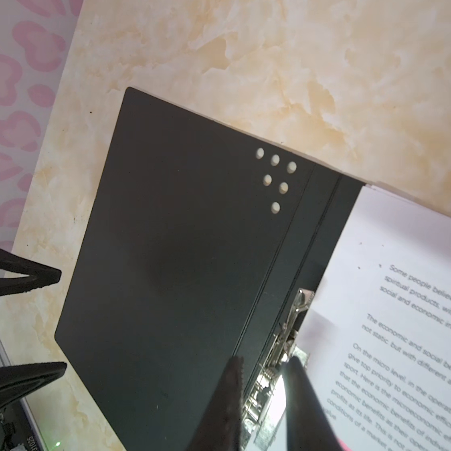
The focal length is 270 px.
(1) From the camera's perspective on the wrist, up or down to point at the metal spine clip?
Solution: down
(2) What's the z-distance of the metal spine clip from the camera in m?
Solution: 0.195 meters
